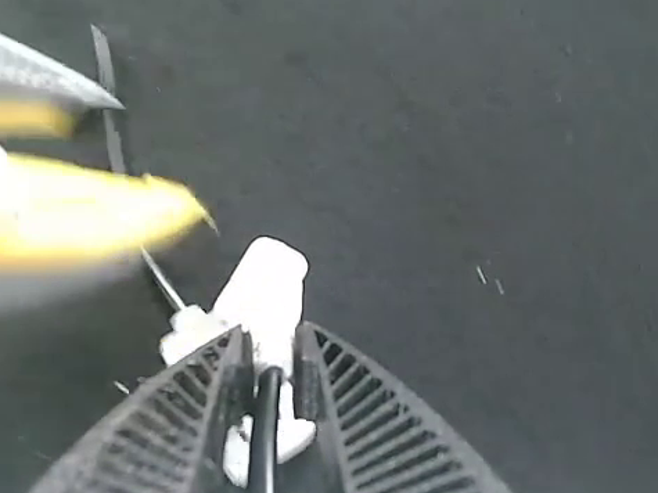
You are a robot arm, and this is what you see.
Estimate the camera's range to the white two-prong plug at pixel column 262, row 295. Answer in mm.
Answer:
129 millimetres.
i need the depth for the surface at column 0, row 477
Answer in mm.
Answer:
187 millimetres.
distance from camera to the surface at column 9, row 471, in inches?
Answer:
7.4 inches.
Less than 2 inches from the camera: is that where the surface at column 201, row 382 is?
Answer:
No.
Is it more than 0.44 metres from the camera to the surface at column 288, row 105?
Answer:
No.
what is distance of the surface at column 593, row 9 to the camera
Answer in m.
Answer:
0.315 metres.
